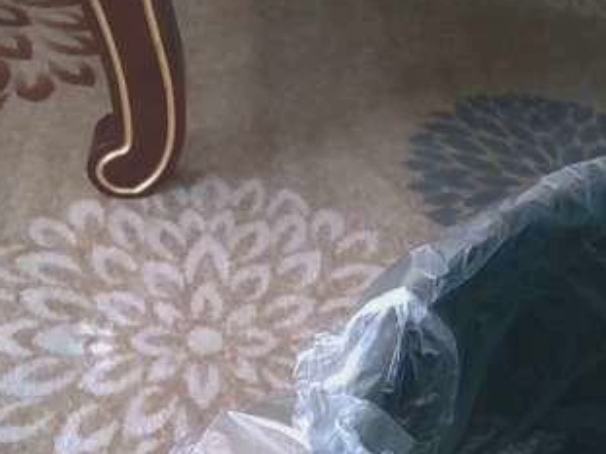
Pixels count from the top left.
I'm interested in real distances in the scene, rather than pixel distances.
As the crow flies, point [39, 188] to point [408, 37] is 22.5 inches.
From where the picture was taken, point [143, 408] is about 24.1 inches away.
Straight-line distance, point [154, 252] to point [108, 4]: 8.8 inches.
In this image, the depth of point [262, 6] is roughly 44.0 inches.
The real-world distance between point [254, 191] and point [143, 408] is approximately 11.5 inches.
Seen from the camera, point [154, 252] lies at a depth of 29.2 inches.
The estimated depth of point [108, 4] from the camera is 25.9 inches.
